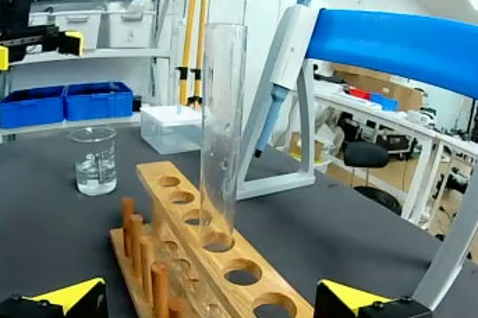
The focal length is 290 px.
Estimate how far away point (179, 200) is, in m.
0.235
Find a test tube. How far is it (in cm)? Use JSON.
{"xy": [225, 39], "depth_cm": 13.0}
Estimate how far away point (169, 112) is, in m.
0.588
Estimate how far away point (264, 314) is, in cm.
23.0
